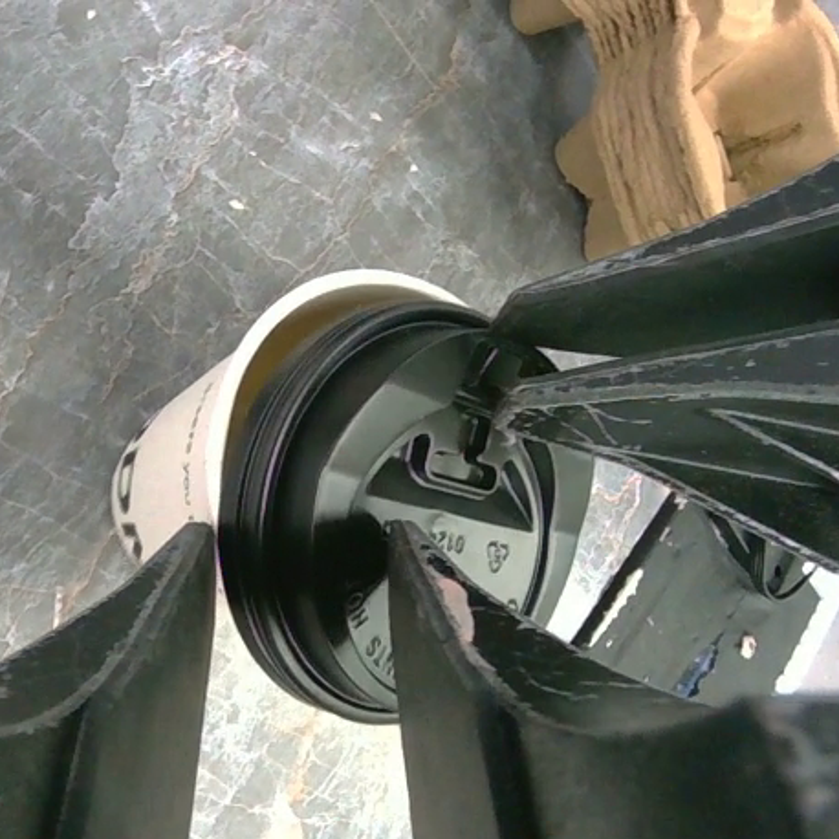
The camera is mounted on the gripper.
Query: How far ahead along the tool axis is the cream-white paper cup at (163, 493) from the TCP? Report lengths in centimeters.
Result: Approximately 2.9 centimeters.
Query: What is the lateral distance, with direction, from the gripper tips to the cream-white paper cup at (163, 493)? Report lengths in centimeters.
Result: From here, 3.2 centimeters left.
